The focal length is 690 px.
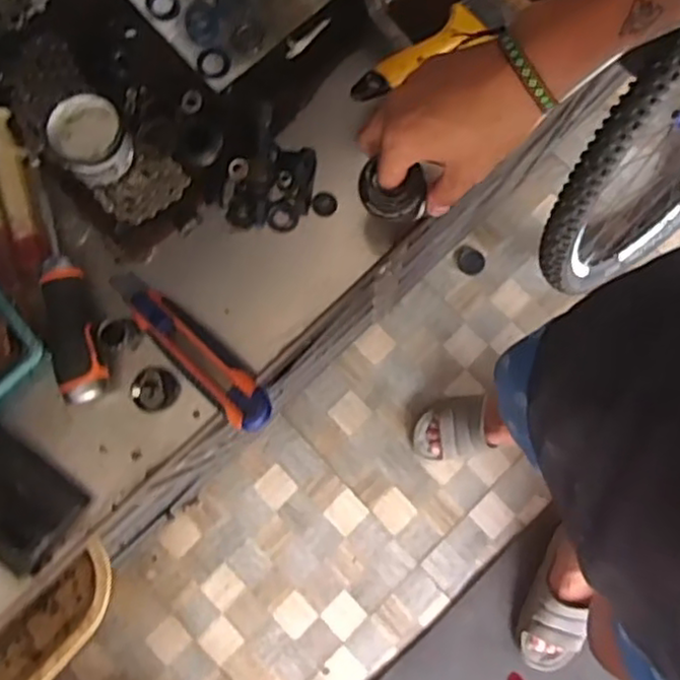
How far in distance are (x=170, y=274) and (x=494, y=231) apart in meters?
1.027

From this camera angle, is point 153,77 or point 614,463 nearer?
point 614,463

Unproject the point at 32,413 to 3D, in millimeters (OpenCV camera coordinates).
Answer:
(-239, 53, 565)

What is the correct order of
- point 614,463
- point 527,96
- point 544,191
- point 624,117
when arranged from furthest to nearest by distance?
point 544,191, point 624,117, point 614,463, point 527,96

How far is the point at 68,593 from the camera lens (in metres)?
0.668

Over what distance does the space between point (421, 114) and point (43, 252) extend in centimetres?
33.0

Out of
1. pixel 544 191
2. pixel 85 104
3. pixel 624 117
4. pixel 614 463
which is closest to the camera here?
pixel 614 463

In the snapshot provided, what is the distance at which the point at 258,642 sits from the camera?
1.450 metres

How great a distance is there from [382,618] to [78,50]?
1.210 m

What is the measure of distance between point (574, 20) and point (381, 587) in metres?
1.270

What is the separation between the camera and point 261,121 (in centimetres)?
54.6

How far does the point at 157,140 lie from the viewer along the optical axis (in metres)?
0.565

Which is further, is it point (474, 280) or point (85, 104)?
point (474, 280)

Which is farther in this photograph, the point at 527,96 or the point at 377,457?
the point at 377,457

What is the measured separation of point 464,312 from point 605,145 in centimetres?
61.4

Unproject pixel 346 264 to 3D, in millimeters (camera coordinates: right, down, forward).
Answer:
(7, -65, 568)

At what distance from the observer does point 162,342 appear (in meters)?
0.542

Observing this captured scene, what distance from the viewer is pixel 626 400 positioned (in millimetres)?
411

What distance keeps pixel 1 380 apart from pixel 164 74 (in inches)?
10.90

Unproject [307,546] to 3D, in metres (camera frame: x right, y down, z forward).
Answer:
(-0.061, 0.403, 1.448)

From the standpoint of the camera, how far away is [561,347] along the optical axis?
1.889ft

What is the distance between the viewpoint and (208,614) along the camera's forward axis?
57.38 inches

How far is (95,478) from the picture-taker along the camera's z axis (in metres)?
0.560
